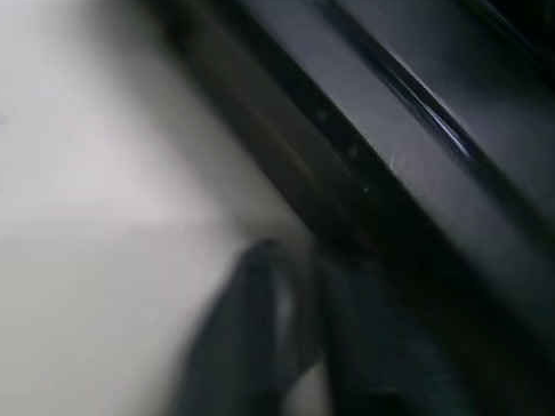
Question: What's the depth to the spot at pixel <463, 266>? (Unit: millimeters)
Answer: 76 millimeters.

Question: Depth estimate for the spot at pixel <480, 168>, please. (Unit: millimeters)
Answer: 83 millimeters.

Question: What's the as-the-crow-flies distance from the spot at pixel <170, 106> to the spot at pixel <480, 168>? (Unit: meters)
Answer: 0.073 meters.

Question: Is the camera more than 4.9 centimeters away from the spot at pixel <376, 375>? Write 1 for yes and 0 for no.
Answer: 1

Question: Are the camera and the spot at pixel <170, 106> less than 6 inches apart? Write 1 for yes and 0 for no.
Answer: 1

